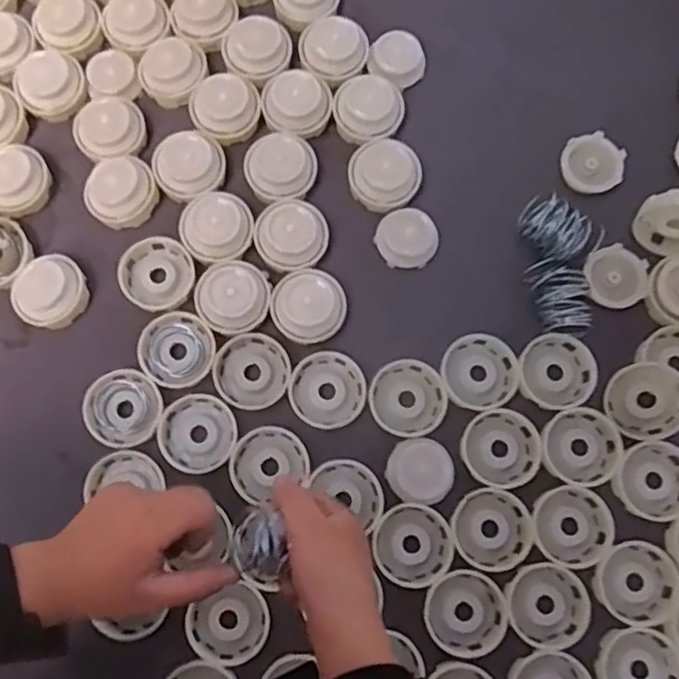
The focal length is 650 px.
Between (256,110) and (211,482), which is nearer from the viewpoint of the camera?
(211,482)

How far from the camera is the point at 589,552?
505 mm

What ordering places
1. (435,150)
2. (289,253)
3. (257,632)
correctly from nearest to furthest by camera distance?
(257,632)
(289,253)
(435,150)

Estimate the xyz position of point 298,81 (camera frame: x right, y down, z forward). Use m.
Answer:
(-0.035, -0.216, 0.558)

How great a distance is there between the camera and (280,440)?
1.724ft

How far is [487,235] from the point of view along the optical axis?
0.57 meters

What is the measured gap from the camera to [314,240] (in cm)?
53.3

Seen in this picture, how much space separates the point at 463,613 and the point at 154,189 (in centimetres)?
41.9

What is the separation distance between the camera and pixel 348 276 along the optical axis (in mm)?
560

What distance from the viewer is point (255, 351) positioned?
540 mm

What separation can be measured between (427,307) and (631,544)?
0.24 metres

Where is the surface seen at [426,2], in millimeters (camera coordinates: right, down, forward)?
(81, -318, 639)

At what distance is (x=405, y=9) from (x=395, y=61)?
0.259ft

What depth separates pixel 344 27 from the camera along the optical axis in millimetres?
583

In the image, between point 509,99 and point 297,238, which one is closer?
point 297,238

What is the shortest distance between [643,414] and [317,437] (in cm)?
25.7

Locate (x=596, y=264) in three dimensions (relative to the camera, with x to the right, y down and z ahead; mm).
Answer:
(213, -62, 561)

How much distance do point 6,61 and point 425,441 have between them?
0.48 meters

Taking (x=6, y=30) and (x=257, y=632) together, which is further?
(x=6, y=30)

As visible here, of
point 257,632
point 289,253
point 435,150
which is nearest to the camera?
point 257,632

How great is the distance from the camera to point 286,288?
528 mm

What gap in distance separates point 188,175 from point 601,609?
470mm

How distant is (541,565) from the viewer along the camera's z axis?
497mm
